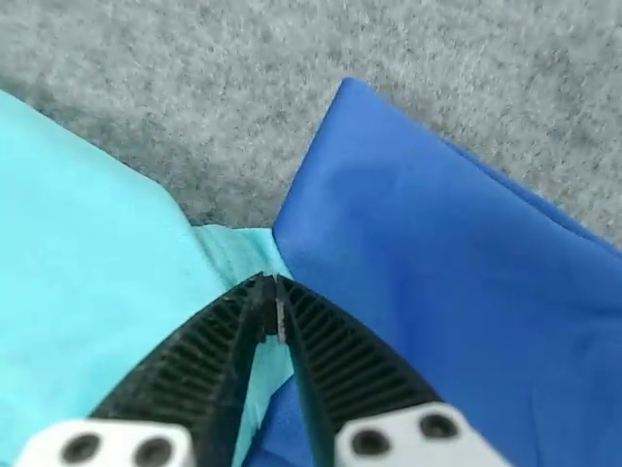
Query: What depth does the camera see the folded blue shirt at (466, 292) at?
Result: Roughly 14.8cm
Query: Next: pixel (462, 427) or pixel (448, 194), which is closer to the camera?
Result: Pixel (462, 427)
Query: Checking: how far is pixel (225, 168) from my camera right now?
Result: Roughly 15.4cm
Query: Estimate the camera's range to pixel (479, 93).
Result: Roughly 15.9cm
